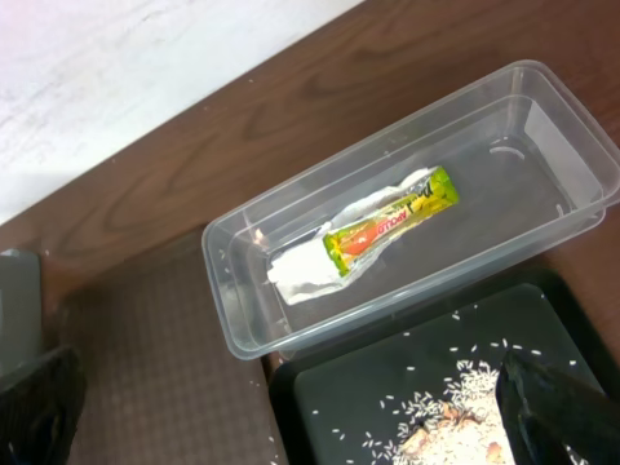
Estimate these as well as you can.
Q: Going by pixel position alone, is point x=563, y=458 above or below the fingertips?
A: below
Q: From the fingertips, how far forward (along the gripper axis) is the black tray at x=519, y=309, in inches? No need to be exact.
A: 9 inches
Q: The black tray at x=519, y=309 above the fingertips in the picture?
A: yes
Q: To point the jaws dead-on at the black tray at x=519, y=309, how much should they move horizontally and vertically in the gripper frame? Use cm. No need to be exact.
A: right: 20 centimetres, then down: 14 centimetres
